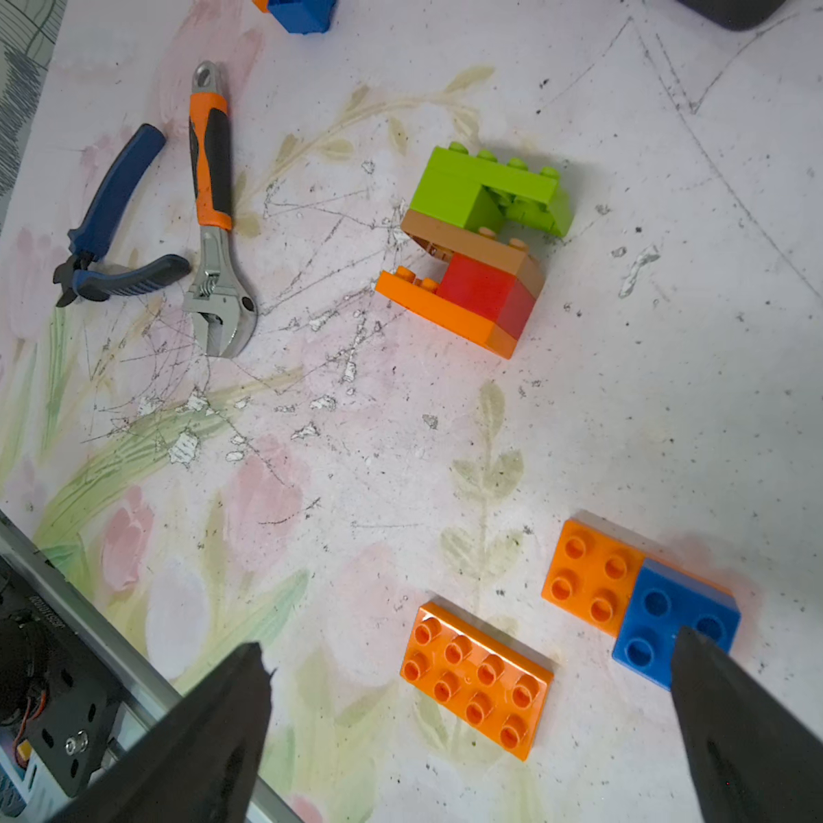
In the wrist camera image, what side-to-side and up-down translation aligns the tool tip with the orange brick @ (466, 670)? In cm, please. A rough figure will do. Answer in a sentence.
Correction is 0 cm left and 10 cm down.
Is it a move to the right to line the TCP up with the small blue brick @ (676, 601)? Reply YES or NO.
YES
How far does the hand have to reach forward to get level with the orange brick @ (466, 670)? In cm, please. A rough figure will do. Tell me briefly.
Roughly 7 cm ahead of the tips.
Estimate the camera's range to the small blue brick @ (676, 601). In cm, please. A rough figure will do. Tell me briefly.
15 cm, roughly.
